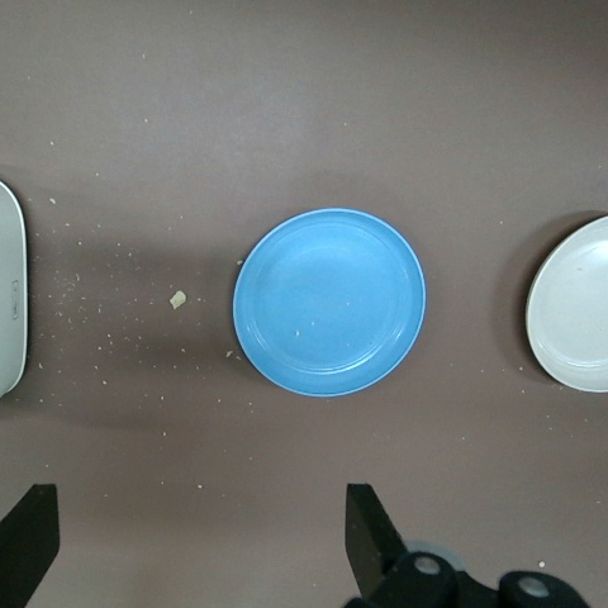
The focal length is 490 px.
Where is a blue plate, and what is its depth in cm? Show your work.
Position in the image: (329, 288)
Opposite edges: (233, 302), (424, 302)
Size in the image = 424 - 233 = 191 px
True size ~ 19.9 cm
Depth = focal length * true size / size in the image = 490 * 19.9 / 191 = 51.1 cm
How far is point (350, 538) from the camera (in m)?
0.143
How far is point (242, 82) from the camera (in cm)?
46.9
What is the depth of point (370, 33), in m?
0.463
